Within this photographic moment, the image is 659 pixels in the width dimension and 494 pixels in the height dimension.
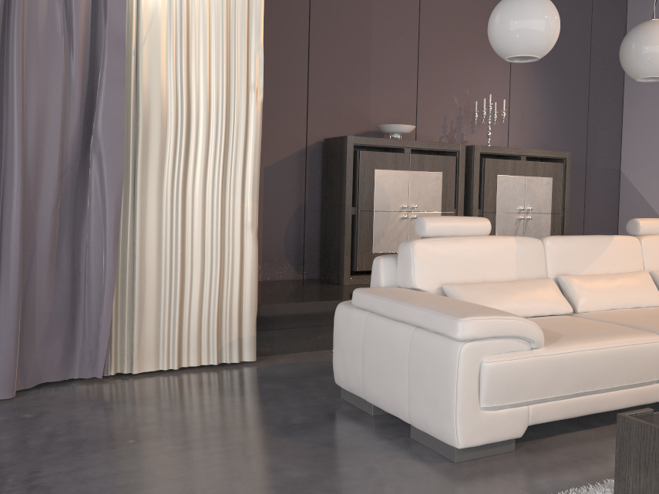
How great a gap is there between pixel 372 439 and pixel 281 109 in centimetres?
298

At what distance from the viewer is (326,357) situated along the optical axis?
13.1 feet

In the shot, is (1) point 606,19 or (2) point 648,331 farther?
(1) point 606,19

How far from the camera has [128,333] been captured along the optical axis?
137 inches

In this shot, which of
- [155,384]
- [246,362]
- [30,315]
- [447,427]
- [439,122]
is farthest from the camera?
[439,122]

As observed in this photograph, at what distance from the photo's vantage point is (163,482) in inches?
88.7

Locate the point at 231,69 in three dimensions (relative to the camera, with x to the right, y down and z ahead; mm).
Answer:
(-526, -952, 3636)

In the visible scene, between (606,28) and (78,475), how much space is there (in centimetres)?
622

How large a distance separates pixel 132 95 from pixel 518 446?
2404 mm

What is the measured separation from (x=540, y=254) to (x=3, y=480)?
2.54 m

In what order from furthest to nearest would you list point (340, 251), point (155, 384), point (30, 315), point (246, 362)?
point (340, 251) → point (246, 362) → point (155, 384) → point (30, 315)

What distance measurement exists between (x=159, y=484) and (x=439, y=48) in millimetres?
4427

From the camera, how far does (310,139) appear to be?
5148mm

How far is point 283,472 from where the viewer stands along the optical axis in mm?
2350

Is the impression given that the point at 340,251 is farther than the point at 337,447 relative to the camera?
Yes

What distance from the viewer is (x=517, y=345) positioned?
8.26ft

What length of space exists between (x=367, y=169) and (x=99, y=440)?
2890 millimetres

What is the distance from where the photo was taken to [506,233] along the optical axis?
18.3 ft

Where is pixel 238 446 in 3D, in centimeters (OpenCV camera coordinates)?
(-34, 74, 258)

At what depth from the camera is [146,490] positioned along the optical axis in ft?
7.18

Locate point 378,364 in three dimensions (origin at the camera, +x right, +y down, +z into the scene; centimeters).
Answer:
(20, 48, 285)

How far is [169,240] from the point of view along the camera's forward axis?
11.6 feet

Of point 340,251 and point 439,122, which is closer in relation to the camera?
point 340,251
